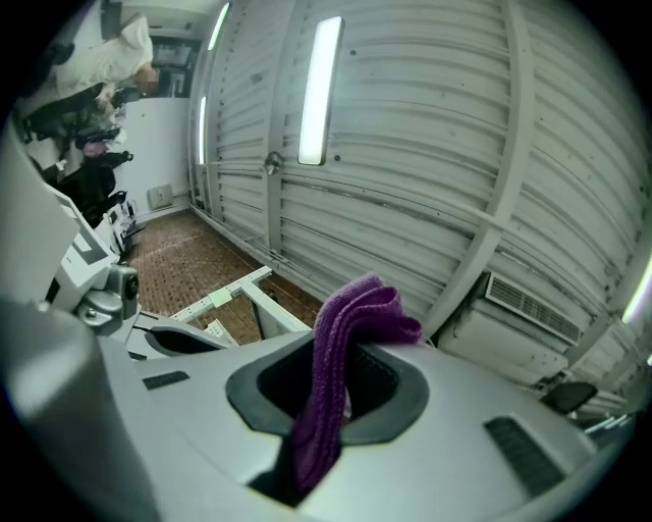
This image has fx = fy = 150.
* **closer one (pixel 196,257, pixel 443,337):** Pixel 443,337
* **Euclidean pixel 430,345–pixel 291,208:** 196.4 centimetres
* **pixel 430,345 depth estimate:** 105.7 centimetres
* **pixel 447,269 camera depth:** 106.0 centimetres
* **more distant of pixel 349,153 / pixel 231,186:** Pixel 231,186
